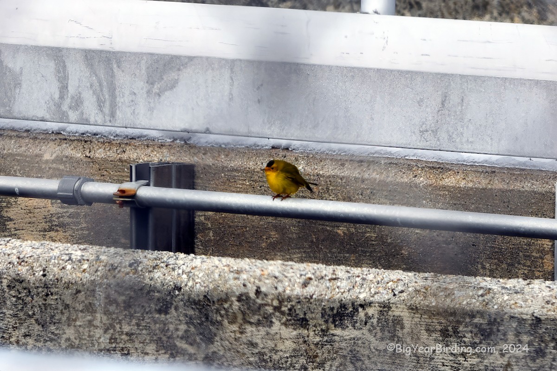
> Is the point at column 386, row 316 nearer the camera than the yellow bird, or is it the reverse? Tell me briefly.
The point at column 386, row 316 is in front.
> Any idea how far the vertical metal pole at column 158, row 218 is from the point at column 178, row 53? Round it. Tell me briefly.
It's about 0.37 m.
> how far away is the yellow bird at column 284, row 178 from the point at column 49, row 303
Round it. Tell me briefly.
I'd say 0.45 m.
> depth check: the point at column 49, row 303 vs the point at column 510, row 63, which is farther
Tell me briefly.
The point at column 510, row 63 is the farther one.
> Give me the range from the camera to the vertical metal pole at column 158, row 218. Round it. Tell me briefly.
Looks like 1.14 m.
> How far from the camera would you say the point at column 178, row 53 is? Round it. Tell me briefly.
The camera is 1.31 m from the point at column 178, row 53.
